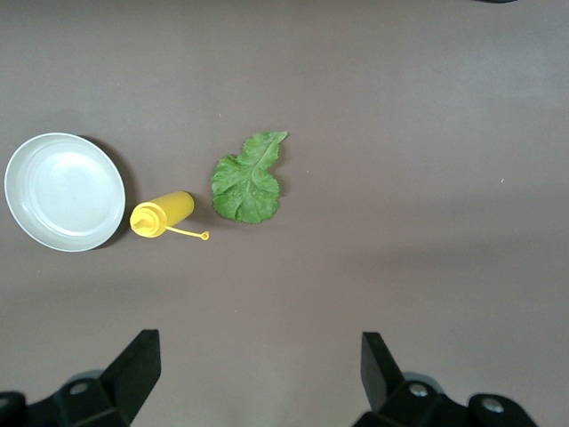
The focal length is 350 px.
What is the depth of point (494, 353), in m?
0.64
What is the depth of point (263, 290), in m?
0.62
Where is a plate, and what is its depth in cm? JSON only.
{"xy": [64, 189], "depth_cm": 57.8}
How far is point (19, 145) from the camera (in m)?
0.57
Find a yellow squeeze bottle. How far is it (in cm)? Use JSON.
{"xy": [156, 215], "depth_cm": 44.5}
